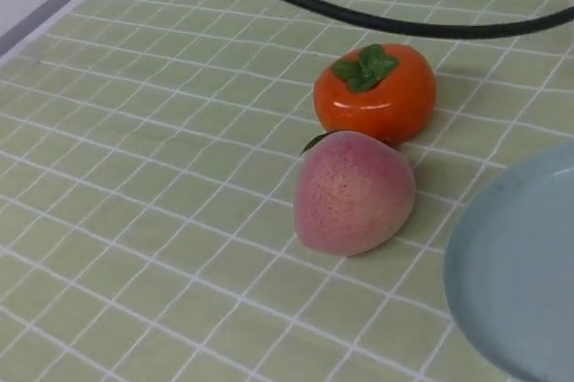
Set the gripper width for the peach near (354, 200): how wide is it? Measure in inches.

Approximately 2.8 in

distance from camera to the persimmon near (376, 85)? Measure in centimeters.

Approximately 60.9 cm

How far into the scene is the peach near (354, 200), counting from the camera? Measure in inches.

Approximately 20.7 in

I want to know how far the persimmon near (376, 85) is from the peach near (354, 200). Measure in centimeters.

Approximately 11.0 cm

